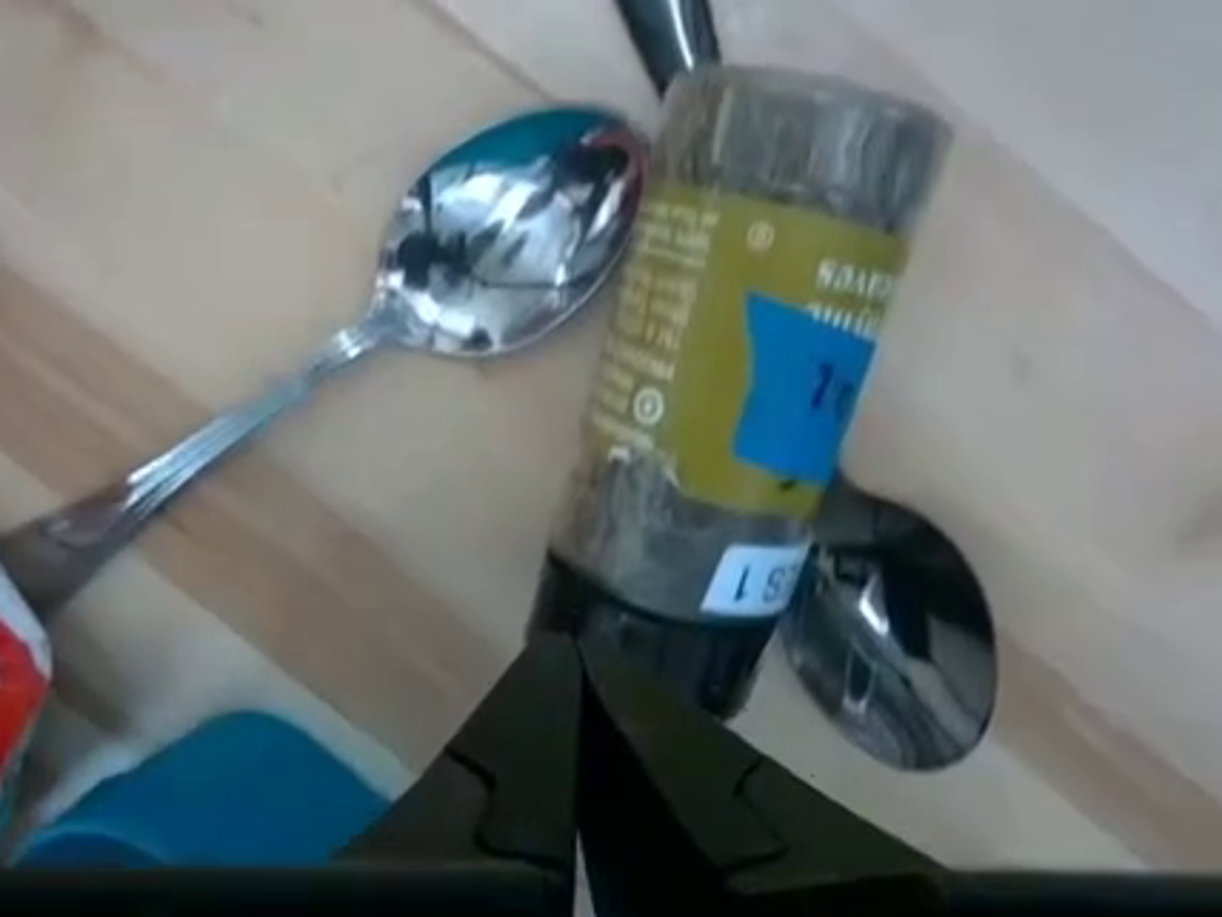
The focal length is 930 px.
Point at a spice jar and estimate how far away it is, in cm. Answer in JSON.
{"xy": [798, 158], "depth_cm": 13.2}
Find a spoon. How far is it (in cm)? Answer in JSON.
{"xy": [512, 215], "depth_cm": 16.5}
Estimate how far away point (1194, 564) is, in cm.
18.3
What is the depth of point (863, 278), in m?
0.137
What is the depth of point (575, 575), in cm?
15.9
